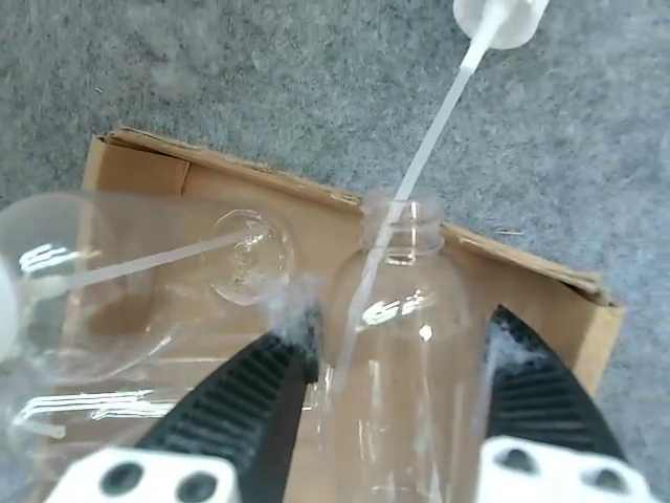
Query: Say the depth of point (38, 216).
a. 6 inches
b. 2 inches
c. 4 inches
Result: c
Query: At what distance from the camera does point (314, 234) appear?
a. 2 inches
b. 4 inches
c. 3 inches
d. 7 inches
Result: d
Query: For this photo, is point (483, 96) or point (223, 397) closer to the camera?
a. point (483, 96)
b. point (223, 397)
Result: b
Query: Depth of point (521, 224) from the viewer?
a. 6 inches
b. 21 inches
c. 11 inches
d. 39 inches
Result: a
Query: Which is the closer of the two, point (185, 125) or point (587, 33)?
a. point (185, 125)
b. point (587, 33)
Result: b
Query: Judging from the image, how far is point (521, 224) from point (185, 125)?
a. 5 inches
b. 10 inches
Result: a
